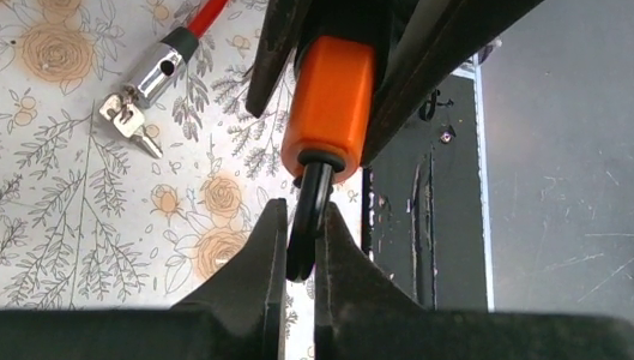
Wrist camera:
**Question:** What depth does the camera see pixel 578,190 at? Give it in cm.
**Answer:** 54.2 cm or so.

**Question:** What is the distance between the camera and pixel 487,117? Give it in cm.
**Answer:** I'd say 49.8 cm.

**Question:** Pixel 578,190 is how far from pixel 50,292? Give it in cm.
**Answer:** I'd say 49.4 cm.

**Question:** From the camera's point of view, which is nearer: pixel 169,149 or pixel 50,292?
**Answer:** Pixel 50,292 sits closer.

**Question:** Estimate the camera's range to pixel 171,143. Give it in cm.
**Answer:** The depth is 34.8 cm.

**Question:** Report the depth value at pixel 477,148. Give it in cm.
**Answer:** 48.3 cm from the camera.

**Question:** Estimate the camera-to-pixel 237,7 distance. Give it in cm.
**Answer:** Depth: 39.2 cm.

